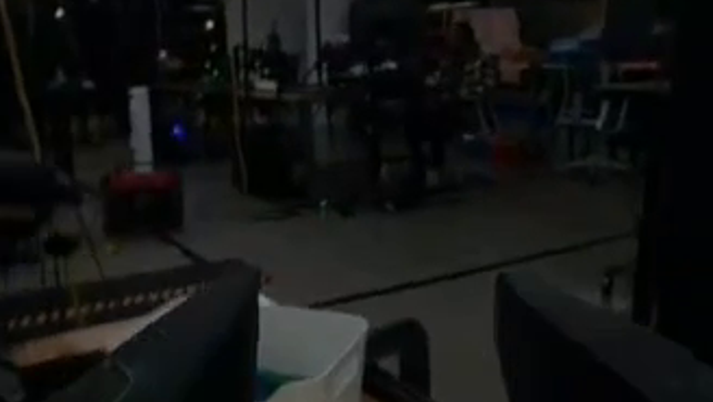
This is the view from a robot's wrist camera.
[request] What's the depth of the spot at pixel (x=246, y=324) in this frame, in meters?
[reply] Roughly 0.090 m.
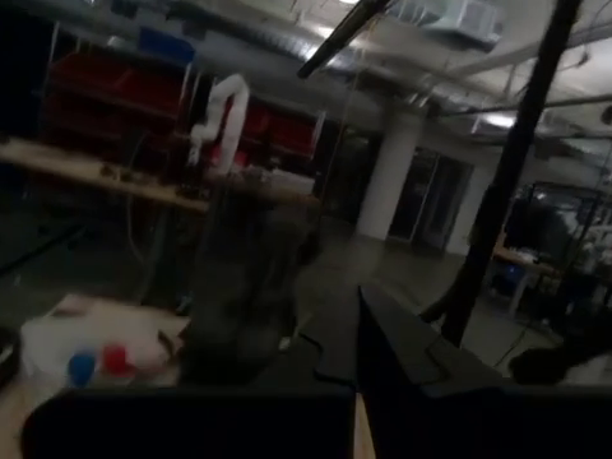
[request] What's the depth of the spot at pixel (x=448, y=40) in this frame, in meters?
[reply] Roughly 3.873 m.
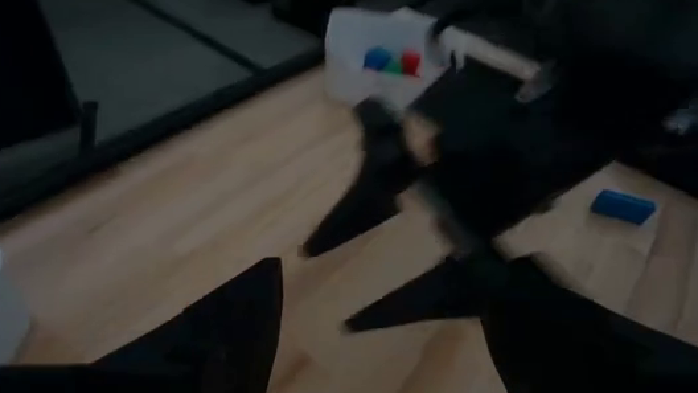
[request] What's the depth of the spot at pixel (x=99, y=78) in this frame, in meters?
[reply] Roughly 1.985 m.
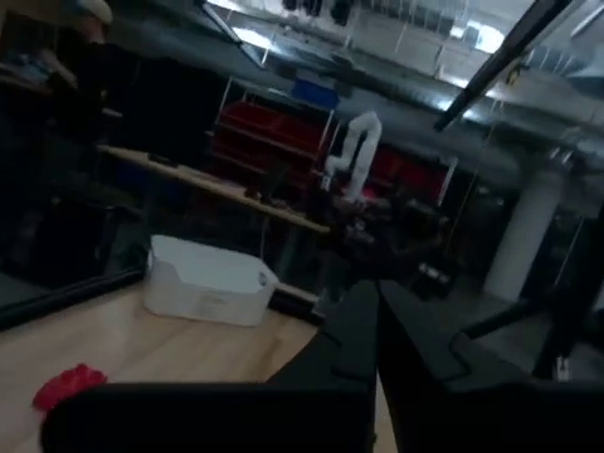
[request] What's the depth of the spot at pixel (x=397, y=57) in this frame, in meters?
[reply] Roughly 3.910 m.
